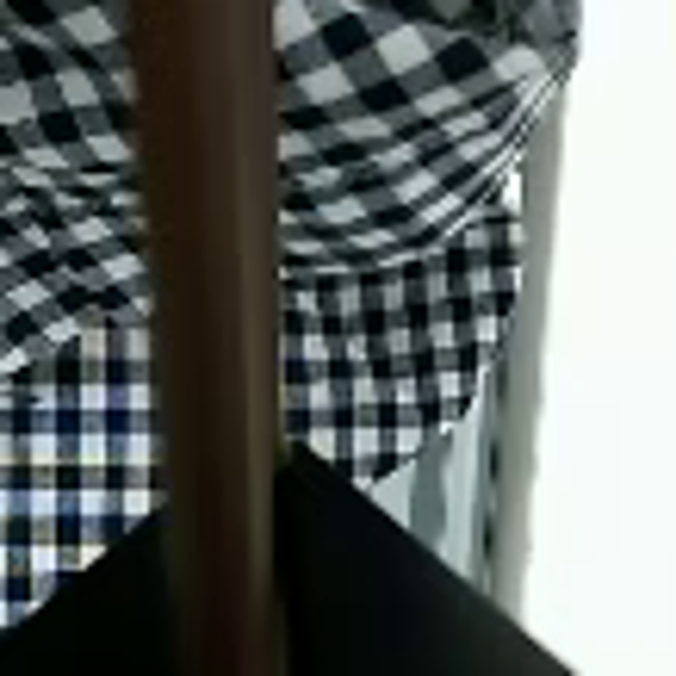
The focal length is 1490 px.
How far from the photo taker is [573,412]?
0.39 metres

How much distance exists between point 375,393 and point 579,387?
0.221ft

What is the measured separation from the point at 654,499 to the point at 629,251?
6.6 centimetres

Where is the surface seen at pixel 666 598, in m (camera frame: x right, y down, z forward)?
(0.086, 0.068, 0.402)

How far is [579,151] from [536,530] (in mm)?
97

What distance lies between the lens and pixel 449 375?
34.1 cm

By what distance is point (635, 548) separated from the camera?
397mm

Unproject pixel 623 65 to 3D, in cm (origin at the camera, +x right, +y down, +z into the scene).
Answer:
(7.2, -6.9, 38.2)

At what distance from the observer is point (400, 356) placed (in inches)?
13.51

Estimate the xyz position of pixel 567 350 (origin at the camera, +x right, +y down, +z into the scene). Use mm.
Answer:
(58, 3, 384)

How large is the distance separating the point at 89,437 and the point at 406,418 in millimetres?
72

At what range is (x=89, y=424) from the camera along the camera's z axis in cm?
32.4

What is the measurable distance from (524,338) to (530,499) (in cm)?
4.1

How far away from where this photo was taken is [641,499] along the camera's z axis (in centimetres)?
39.7

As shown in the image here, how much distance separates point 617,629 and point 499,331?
10.3 centimetres

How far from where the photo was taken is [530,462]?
0.38m

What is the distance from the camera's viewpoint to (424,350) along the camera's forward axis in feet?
1.12

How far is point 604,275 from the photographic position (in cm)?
38.6
